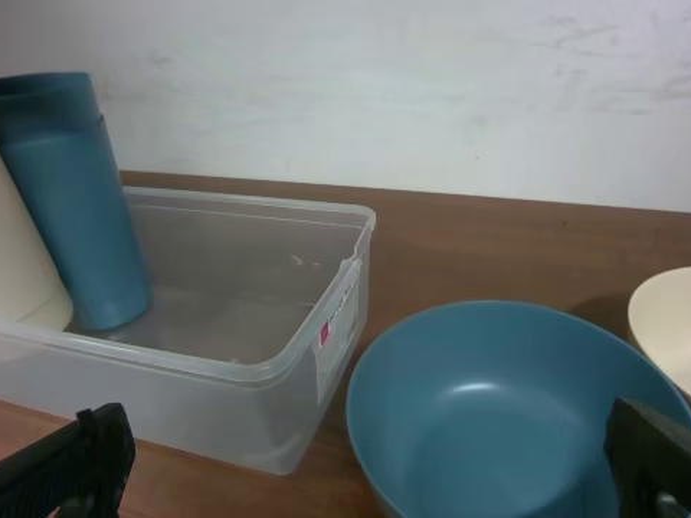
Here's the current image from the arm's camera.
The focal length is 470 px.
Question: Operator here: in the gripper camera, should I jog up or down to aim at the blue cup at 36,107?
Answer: Up from the camera's view.

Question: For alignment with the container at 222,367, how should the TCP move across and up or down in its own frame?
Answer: Go 66 millimeters left and 71 millimeters down.

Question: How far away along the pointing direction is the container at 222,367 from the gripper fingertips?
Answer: Around 111 millimeters to go.

